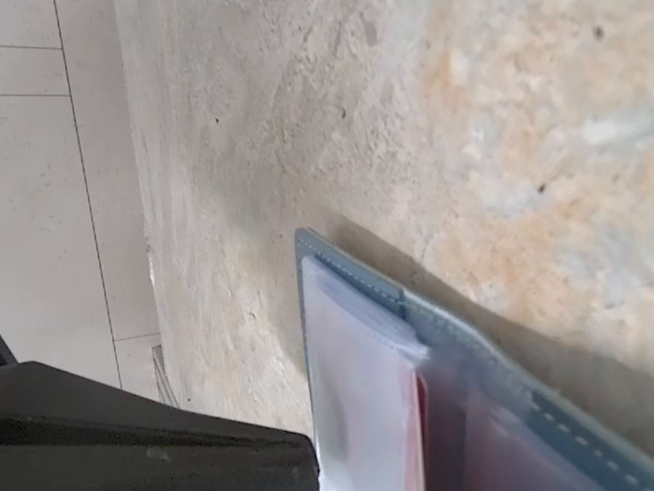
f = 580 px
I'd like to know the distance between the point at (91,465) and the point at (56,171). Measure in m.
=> About 0.542 metres.
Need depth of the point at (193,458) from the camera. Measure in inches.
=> Estimated at 5.3 inches.
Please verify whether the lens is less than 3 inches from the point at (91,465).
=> no
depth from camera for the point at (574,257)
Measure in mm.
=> 82 millimetres, roughly.
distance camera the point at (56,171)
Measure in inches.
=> Maybe 24.4 inches.
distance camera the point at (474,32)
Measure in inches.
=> The camera is 4.0 inches from the point at (474,32).
